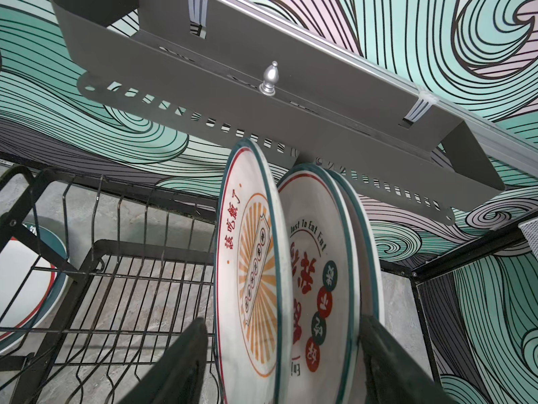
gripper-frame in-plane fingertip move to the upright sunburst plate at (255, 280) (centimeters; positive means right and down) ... [-1.9, 3.7]
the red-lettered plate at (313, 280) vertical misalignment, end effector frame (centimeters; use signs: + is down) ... 2.5
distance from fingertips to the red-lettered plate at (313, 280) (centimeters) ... 6.1
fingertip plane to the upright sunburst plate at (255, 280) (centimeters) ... 6.3
